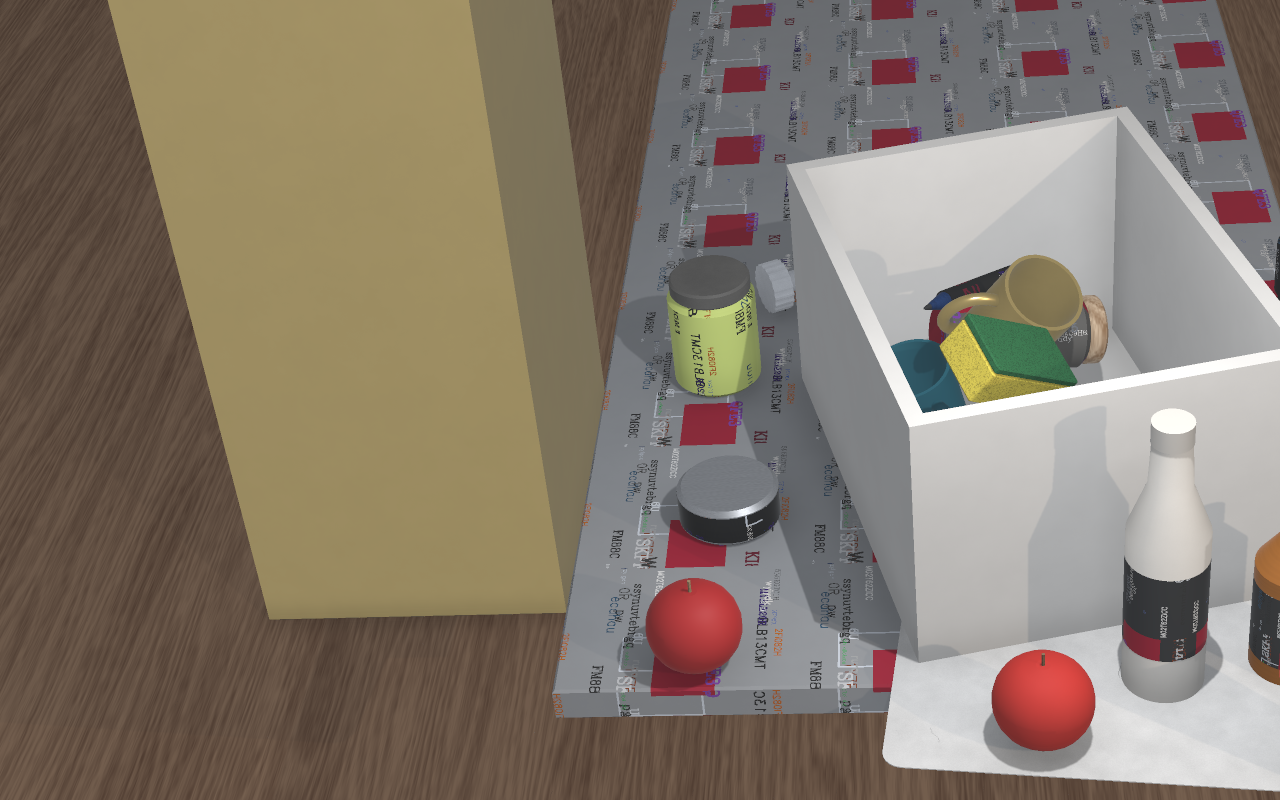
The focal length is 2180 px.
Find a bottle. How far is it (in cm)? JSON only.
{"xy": [1167, 570], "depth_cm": 151.7}
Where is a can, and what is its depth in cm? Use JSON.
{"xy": [728, 500], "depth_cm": 178.3}
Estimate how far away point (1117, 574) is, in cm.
163.2
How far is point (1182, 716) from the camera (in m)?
1.57
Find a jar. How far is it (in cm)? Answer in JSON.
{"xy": [713, 326], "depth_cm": 191.8}
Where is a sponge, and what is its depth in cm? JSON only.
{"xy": [1004, 359], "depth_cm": 160.0}
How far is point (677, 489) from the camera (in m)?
1.81
